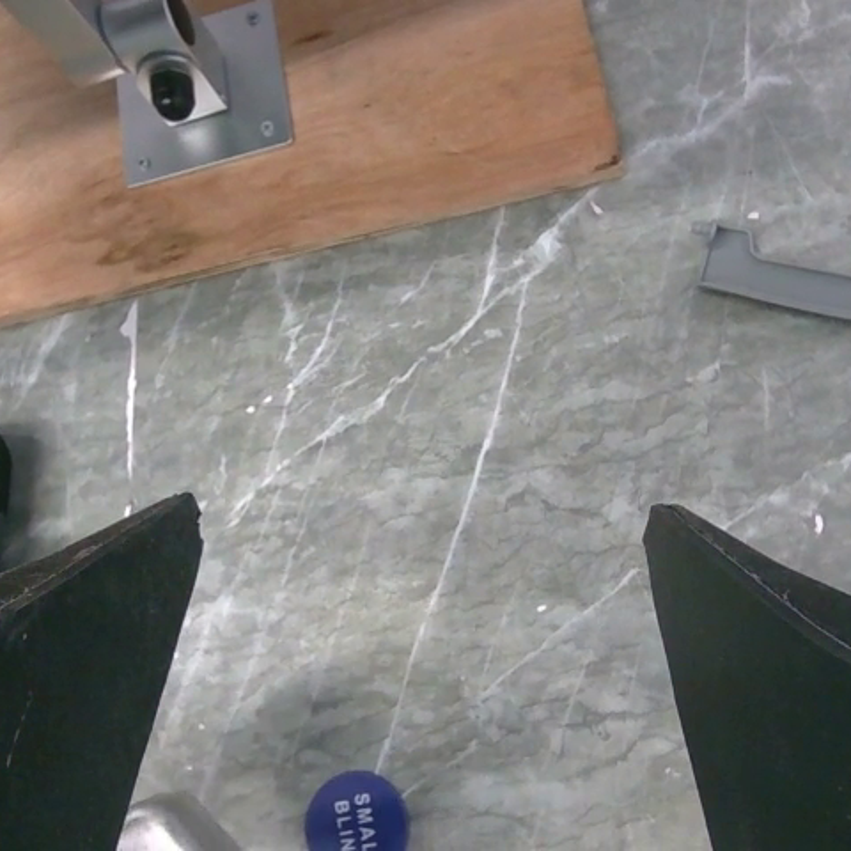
Prompt: please estimate depth for the bare-wood board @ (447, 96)
(in millimetres) Answer in JSON.
Response: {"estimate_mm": 414}

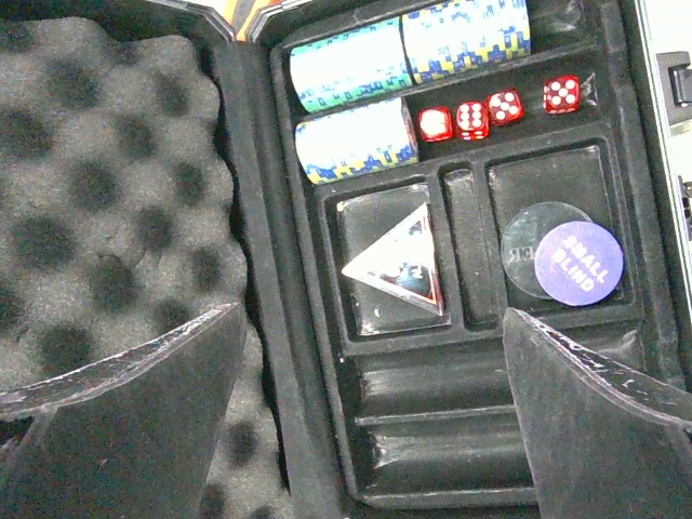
Prompt: please estimate depth for the triangle
(in millimetres) Answer in JSON.
Response: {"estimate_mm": 296}

